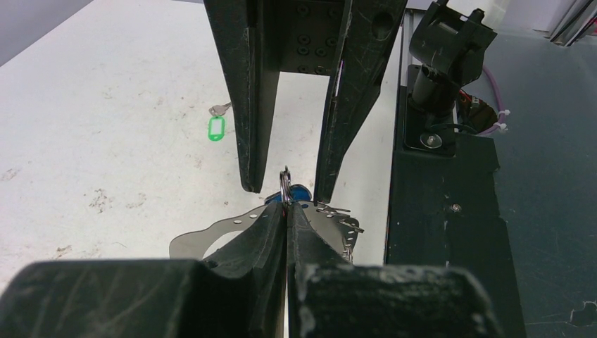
In the comparison between the spot at pixel [120, 111] and the spot at pixel [140, 48], the closer to the camera is the spot at pixel [120, 111].
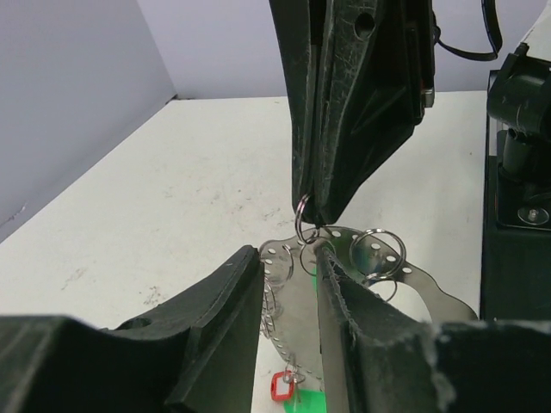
In the comparison between the spot at pixel [218, 254] and the spot at pixel [195, 144], the closer to the camera is the spot at pixel [218, 254].
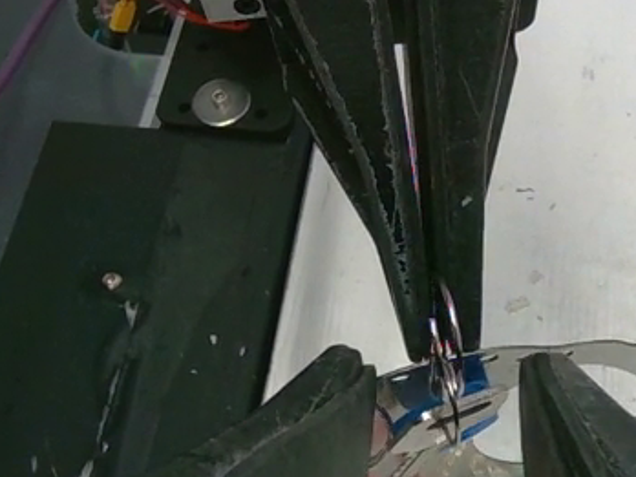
In the comparison between the spot at pixel [538, 108] and the spot at pixel [233, 466], the closer to the camera is the spot at pixel [233, 466].
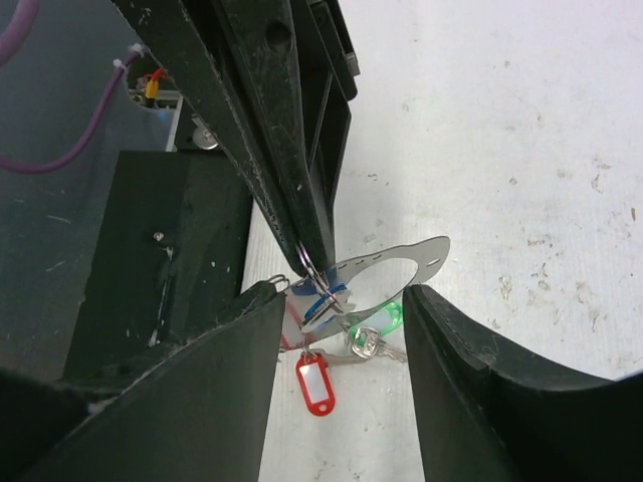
In the comparison between the spot at pixel [386, 104] and the spot at pixel [597, 352], the closer to the camera is the spot at pixel [597, 352].
